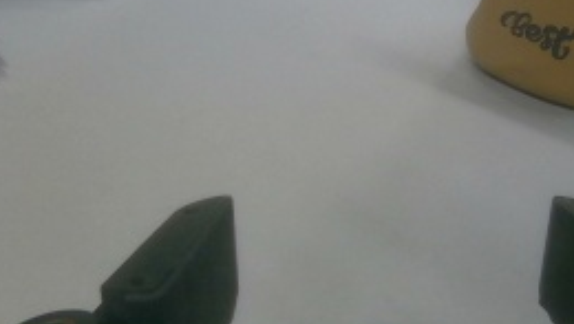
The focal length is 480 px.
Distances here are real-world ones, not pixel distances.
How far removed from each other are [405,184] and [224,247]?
0.354 ft

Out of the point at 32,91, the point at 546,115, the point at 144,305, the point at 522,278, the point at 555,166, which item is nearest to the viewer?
the point at 144,305

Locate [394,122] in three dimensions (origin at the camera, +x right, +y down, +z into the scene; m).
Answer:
(0.047, -0.017, 0.208)

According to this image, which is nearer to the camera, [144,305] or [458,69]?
[144,305]

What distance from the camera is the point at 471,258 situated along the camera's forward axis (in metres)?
0.152

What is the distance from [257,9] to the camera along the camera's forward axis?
0.296 m

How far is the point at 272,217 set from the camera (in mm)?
175

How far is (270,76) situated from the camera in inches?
9.56

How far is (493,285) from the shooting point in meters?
0.144

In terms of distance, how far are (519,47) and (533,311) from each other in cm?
11.7

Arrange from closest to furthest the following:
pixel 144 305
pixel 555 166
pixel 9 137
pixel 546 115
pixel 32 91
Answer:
pixel 144 305 < pixel 555 166 < pixel 546 115 < pixel 9 137 < pixel 32 91

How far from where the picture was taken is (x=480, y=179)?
0.178 meters

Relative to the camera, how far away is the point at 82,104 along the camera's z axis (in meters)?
0.237

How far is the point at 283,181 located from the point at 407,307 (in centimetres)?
7.0

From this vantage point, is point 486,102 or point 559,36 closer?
point 559,36

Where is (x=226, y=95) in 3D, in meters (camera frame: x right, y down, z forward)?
(-0.027, -0.031, 0.233)

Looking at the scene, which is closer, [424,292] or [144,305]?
[144,305]

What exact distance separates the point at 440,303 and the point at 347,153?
0.075m

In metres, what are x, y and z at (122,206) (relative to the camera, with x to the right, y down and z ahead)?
(-0.060, 0.017, 0.187)

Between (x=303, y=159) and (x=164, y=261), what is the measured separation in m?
0.126

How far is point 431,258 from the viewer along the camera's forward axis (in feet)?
0.506

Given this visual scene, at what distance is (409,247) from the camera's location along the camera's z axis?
0.159 m

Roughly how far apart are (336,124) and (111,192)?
9.4 cm
